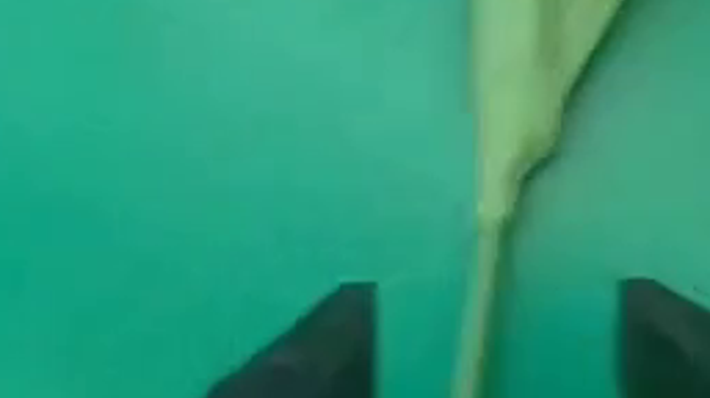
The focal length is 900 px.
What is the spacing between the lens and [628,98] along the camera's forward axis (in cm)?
17.9

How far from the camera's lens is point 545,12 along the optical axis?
0.176 metres

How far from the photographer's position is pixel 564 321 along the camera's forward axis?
0.177 metres

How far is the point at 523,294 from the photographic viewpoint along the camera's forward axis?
18.0 cm

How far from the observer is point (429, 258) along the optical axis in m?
0.188

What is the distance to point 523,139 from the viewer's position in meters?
0.176

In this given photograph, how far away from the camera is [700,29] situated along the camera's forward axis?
0.581 ft

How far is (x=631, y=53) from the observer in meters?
0.181
